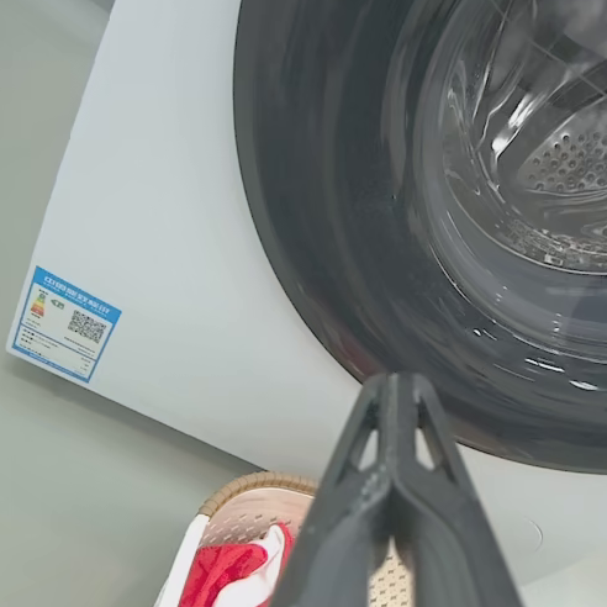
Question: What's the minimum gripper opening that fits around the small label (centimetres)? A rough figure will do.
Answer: 7 cm

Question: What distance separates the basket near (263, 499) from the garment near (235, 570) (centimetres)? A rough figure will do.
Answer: 6 cm

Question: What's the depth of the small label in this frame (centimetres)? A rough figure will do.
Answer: 50 cm

